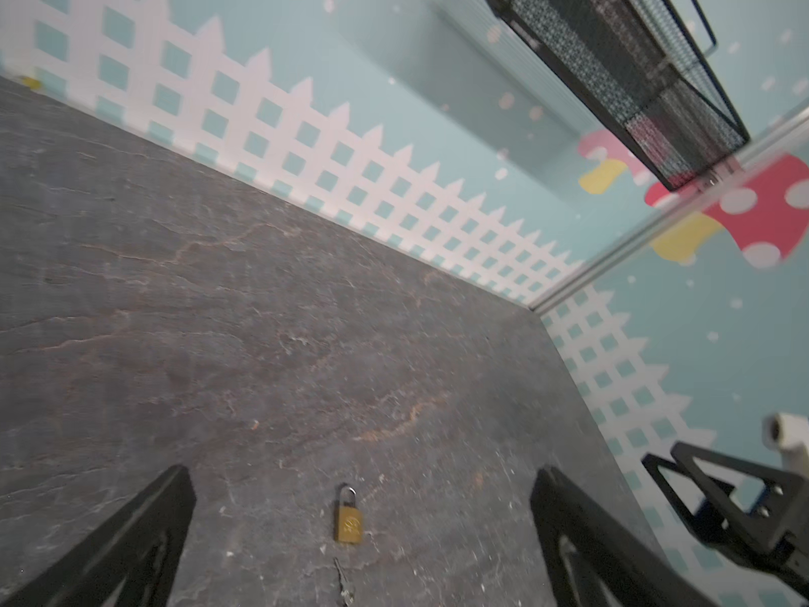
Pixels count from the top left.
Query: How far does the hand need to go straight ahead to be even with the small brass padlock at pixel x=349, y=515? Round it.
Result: ~0.13 meters
